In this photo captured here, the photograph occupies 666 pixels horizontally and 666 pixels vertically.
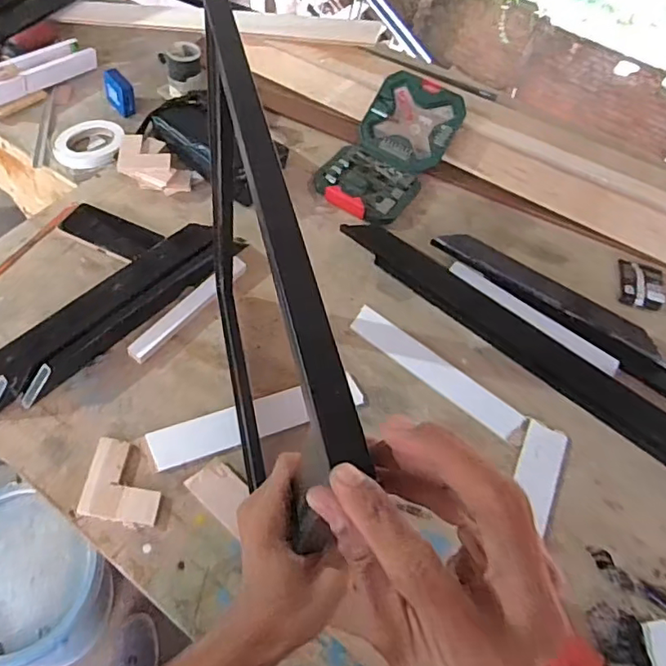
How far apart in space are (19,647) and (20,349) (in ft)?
1.895

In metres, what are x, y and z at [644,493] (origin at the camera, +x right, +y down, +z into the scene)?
(0.387, 0.196, 0.797)

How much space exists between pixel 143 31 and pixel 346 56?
0.503 metres

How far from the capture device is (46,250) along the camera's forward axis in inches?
31.73

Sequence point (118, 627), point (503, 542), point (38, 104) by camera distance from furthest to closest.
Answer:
point (118, 627) > point (38, 104) > point (503, 542)

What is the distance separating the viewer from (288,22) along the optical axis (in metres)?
1.199

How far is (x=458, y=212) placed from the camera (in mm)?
1029

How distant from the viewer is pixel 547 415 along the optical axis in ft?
2.715

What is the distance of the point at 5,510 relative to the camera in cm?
104.2

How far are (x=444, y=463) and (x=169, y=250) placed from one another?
689 millimetres

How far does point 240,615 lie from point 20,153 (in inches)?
36.28

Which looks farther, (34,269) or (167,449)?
(34,269)

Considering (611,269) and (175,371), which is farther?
(611,269)

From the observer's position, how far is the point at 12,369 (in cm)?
67.4

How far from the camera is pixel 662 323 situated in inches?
37.21

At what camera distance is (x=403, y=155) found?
1.040 m

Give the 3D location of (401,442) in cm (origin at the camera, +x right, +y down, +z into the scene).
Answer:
(2.6, 4.3, 24.1)

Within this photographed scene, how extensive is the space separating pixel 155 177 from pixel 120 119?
0.904ft

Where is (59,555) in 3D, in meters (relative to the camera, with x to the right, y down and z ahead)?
(-0.511, 0.406, 1.030)

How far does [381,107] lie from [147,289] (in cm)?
58.4

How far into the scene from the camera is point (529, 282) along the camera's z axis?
924mm

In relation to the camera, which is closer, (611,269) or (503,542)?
(503,542)

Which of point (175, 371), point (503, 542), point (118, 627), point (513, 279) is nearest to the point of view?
point (503, 542)
